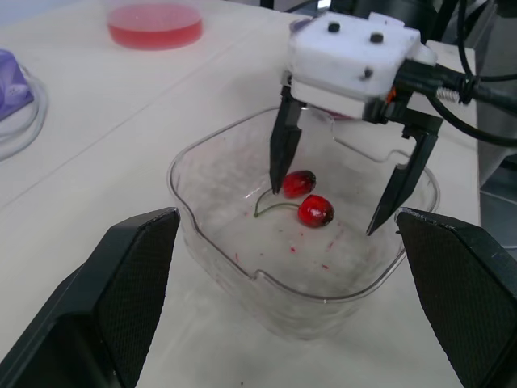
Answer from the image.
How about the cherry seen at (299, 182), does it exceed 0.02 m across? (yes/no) Yes.
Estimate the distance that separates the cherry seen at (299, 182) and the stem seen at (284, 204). Approx. 0.023 m.
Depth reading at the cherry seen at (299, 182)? Approx. 0.283 m.
